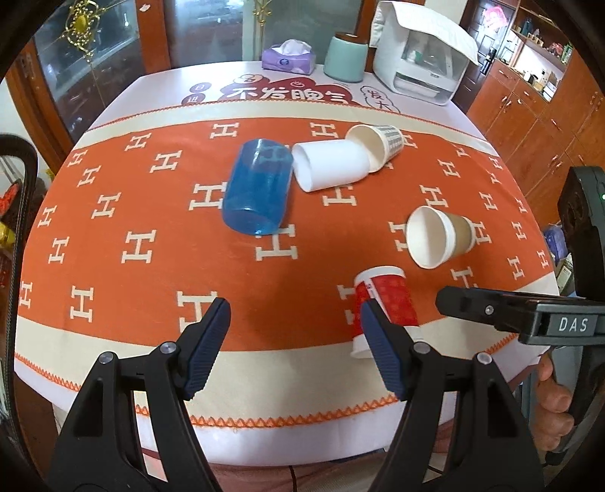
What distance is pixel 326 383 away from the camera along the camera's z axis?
0.657ft

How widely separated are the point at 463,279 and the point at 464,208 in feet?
0.49

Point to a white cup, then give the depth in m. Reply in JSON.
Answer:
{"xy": [329, 164], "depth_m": 0.276}

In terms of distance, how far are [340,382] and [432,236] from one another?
204 millimetres

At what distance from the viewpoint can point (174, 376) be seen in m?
0.06

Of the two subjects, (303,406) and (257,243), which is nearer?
(303,406)

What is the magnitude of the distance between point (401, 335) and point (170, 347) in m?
0.09

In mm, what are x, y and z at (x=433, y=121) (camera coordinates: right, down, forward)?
(371, -315, 495)

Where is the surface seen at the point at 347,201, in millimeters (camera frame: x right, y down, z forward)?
(70, -50, 314)

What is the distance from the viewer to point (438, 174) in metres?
0.38

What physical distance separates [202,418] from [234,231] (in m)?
0.22

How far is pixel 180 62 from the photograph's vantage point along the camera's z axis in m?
0.54

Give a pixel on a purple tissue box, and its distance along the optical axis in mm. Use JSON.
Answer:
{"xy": [289, 60], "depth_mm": 492}

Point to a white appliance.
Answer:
[423,52]

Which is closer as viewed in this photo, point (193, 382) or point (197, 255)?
point (193, 382)

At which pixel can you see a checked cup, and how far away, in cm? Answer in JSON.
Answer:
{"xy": [378, 145], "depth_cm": 30.2}

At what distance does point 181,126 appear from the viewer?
368mm

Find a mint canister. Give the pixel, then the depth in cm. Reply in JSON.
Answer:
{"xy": [346, 56], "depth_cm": 46.7}

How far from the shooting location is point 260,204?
0.24 m

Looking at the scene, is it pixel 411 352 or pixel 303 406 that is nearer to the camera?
pixel 411 352

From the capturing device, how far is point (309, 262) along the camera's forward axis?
0.27 m

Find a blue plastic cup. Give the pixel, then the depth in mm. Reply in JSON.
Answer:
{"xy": [259, 187], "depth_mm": 243}

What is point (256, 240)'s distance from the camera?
0.27 meters
